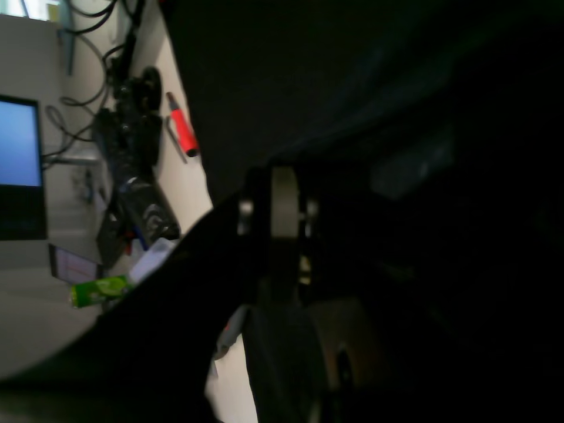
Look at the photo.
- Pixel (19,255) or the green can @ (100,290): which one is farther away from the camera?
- Pixel (19,255), I'd say.
